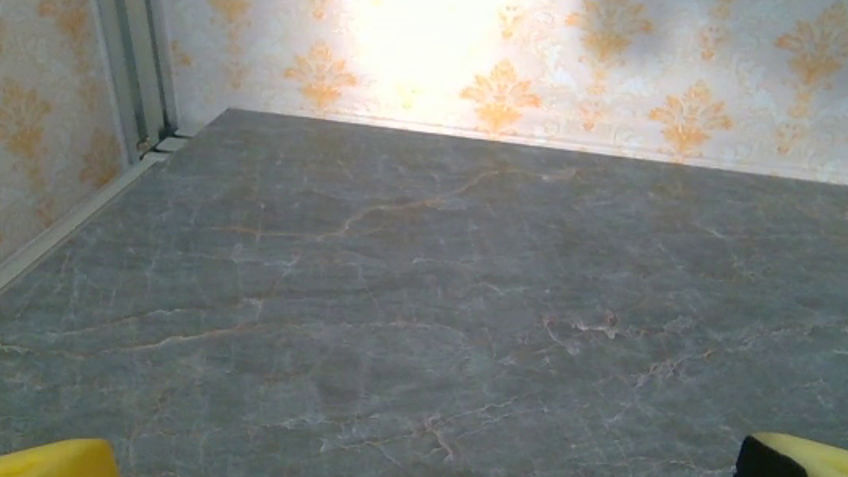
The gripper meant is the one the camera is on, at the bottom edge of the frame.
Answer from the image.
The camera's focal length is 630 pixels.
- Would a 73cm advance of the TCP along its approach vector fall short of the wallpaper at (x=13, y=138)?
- No.
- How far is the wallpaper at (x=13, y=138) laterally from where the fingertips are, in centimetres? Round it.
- Roughly 26cm left.
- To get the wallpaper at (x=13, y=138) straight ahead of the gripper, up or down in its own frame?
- Go down.
